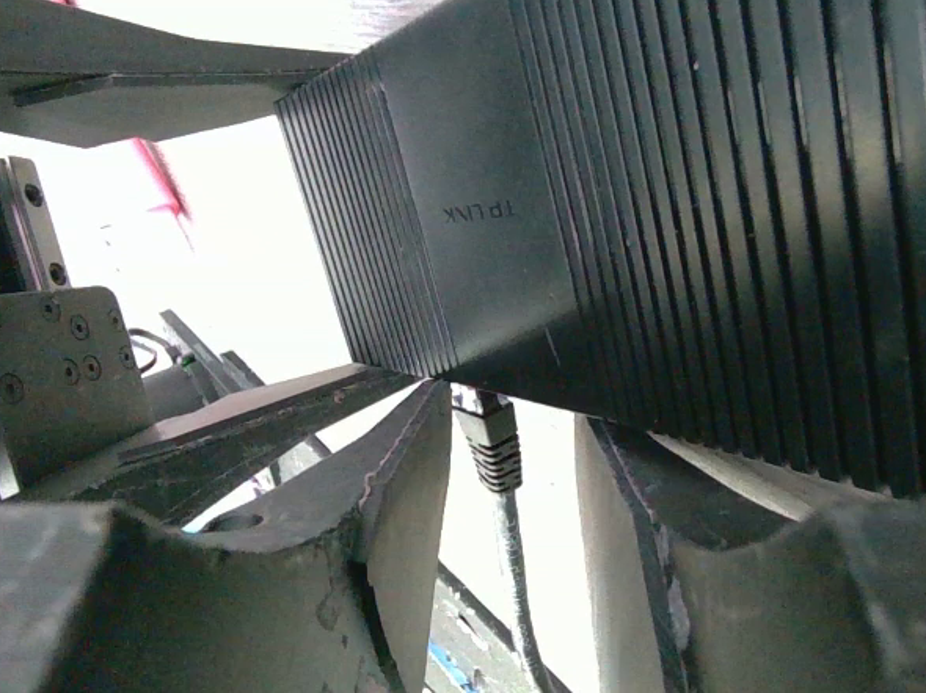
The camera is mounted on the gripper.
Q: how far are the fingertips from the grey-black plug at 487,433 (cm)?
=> The fingertips are 0.9 centimeters from the grey-black plug at 487,433.
